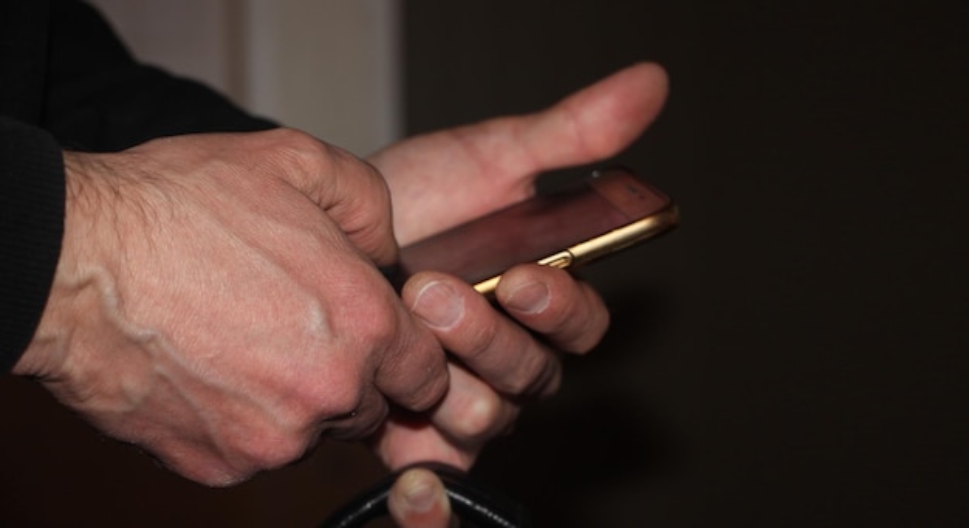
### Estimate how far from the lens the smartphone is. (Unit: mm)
599

